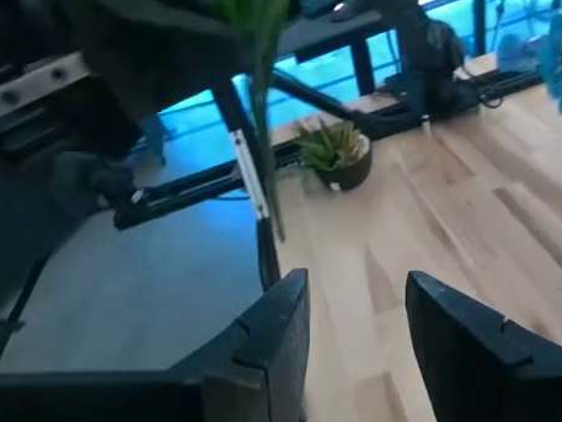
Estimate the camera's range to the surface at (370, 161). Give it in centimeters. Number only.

63.8

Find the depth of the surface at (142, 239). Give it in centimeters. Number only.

212.8

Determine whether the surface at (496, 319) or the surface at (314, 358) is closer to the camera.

surface at (496, 319)

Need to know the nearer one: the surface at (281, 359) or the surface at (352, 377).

surface at (281, 359)

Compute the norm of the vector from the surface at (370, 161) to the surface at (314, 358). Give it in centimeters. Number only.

33.3

